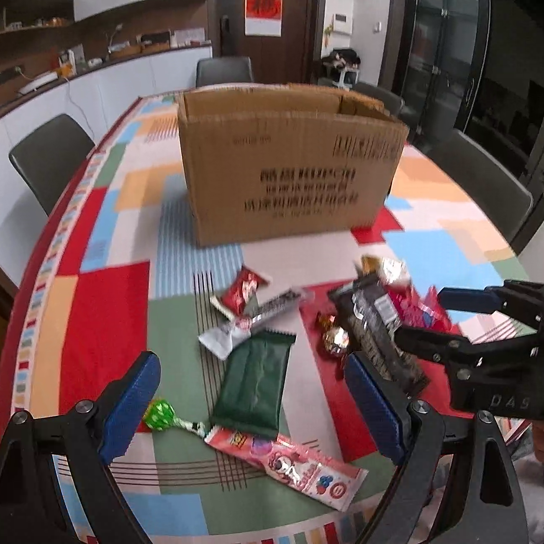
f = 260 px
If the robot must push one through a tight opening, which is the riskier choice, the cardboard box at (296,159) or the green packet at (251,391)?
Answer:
The cardboard box
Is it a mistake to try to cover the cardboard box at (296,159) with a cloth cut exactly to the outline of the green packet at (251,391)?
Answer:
Yes
